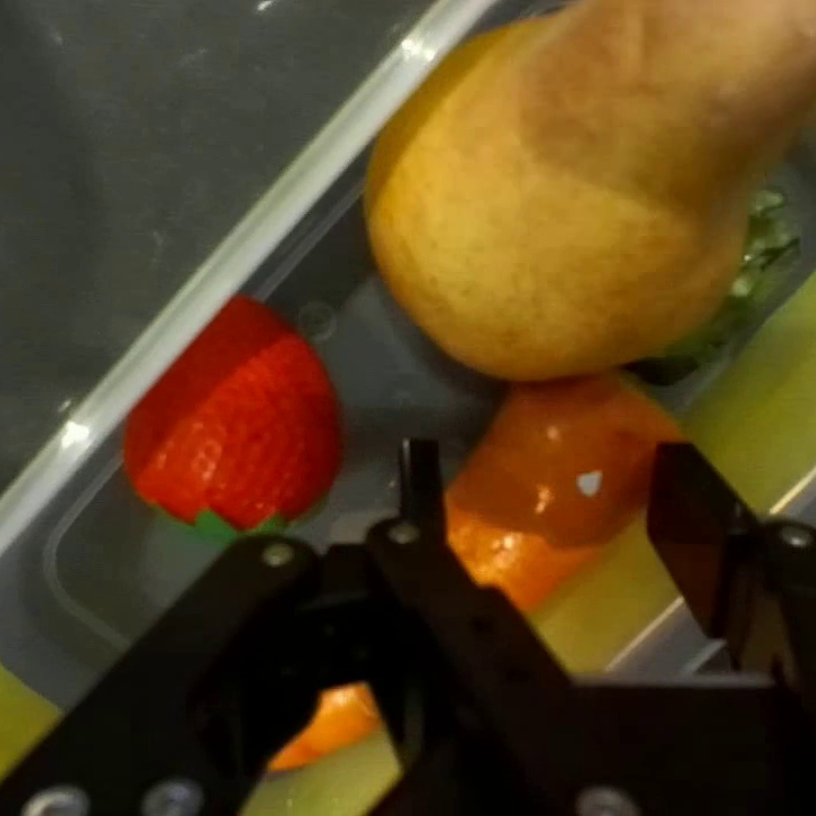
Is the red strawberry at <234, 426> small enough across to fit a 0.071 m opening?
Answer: Yes
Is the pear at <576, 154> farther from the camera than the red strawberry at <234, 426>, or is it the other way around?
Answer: The more distant is the red strawberry.
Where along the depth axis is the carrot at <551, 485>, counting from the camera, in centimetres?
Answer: Maybe 17.2 cm.
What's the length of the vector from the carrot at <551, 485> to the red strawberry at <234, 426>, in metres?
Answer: Estimated: 0.066 m.
